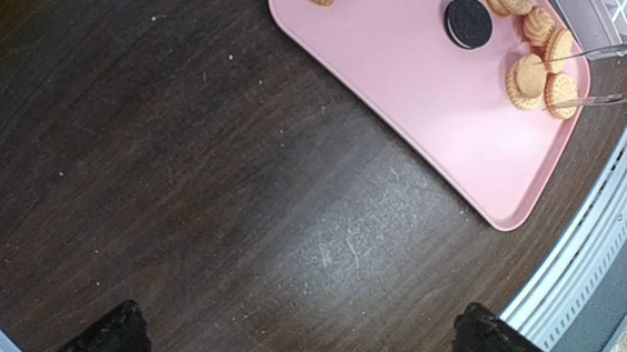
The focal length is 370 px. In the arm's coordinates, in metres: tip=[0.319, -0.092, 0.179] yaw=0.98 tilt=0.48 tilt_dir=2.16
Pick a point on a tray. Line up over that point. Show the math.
Tray: pixel (380, 38)
Going straight down, the gripper lands at: (254, 213)
Offset right in the image ~ 0.095 m
Offset up in the image ~ 0.131 m
Image right, in the arm's axes = (cos(yaw), sin(yaw)) = (cos(0.98), sin(0.98)) = (0.557, 0.830)
Image up, in the arm's axes = (-sin(yaw), cos(yaw)) = (-0.830, 0.557)
Move = offset right * image right + offset up * image up = 0.095 * (0.557, 0.830) + 0.131 * (-0.830, 0.557) = (-0.056, 0.152) m
Goal = tip + move = (0.319, -0.092) + (-0.056, 0.152) = (0.263, 0.060) m
Distance to move = sqrt((-0.056)**2 + 0.152**2) = 0.162 m
Lined up before the move (within 0.02 m)? 0.162 >= 0.02, so no
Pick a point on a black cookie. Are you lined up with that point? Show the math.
Black cookie: pixel (467, 19)
Going straight down, the gripper lands at: (254, 213)
Offset right in the image ~ 0.173 m
Offset up in the image ~ 0.155 m
Image right, in the arm's axes = (cos(yaw), sin(yaw)) = (cos(0.98), sin(0.98)) = (0.557, 0.830)
Image up, in the arm's axes = (-sin(yaw), cos(yaw)) = (-0.830, 0.557)
Move = offset right * image right + offset up * image up = 0.173 * (0.557, 0.830) + 0.155 * (-0.830, 0.557) = (-0.032, 0.230) m
Goal = tip + move = (0.319, -0.092) + (-0.032, 0.230) = (0.287, 0.138) m
Distance to move = sqrt((-0.032)**2 + 0.230**2) = 0.232 m
Lined up (within 0.02 m)? 0.232 >= 0.02, so no
